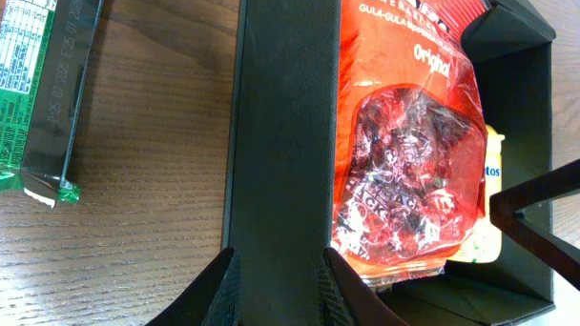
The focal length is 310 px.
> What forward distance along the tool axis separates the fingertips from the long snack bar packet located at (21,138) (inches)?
1.2
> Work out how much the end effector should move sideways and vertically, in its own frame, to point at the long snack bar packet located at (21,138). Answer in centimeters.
left by 9.1, up by 2.9
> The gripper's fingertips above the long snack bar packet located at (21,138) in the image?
no
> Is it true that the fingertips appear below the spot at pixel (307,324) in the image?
no
